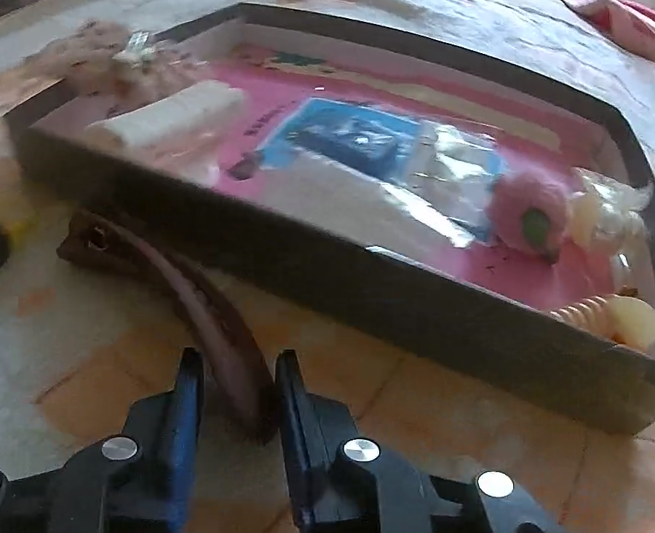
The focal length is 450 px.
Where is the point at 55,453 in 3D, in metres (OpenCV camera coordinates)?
(-0.073, 0.054, 0.100)

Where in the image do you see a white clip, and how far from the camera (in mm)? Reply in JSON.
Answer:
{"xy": [169, 116], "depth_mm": 164}

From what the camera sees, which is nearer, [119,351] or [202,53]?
[119,351]

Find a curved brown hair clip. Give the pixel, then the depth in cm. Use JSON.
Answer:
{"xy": [191, 300], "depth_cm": 12.6}

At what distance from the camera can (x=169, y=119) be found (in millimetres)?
163

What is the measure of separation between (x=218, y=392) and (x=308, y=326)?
3.8cm

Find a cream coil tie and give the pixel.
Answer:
(606, 318)

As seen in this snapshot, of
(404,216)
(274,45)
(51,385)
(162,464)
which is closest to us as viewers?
(162,464)

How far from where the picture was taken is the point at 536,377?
0.129 metres

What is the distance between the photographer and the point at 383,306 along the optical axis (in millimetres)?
134

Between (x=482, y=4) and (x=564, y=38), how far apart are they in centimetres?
12.9

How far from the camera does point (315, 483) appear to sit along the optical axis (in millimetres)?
73

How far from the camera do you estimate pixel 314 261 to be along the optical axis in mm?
133

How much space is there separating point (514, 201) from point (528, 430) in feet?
0.288

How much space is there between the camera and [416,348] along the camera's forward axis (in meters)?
0.142

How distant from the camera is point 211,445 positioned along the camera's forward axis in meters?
0.114

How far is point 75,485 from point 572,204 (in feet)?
0.662

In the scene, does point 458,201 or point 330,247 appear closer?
point 330,247

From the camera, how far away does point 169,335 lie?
0.136 meters

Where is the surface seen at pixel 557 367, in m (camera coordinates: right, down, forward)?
(0.072, 0.030, 0.122)
